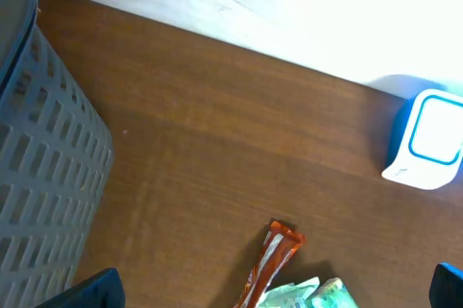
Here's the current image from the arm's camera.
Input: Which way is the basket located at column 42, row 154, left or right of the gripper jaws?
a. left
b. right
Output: a
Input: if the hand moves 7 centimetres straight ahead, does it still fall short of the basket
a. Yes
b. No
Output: a
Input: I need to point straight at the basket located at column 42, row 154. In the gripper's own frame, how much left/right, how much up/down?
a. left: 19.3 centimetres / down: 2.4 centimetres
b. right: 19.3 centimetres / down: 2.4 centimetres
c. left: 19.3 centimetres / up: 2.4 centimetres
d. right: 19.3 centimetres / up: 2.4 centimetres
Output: a
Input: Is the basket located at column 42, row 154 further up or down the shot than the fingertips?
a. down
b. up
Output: b
